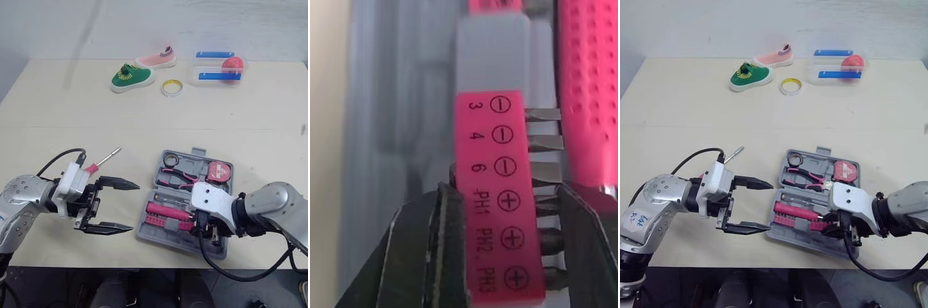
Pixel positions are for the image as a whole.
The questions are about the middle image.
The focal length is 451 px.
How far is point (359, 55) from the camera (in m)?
0.15
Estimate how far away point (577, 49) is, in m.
0.12
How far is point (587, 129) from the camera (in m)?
0.12
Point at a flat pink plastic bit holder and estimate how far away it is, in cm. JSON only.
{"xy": [492, 138], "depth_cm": 10.0}
